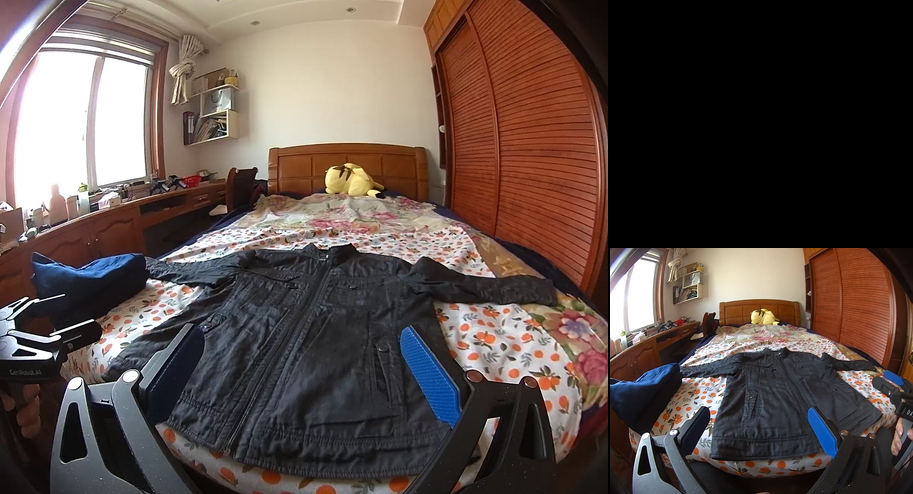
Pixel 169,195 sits 1362 mm from the camera.
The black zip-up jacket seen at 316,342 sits 347 mm from the camera.
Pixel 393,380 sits 249 mm from the camera.
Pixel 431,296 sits 442 mm from the camera.
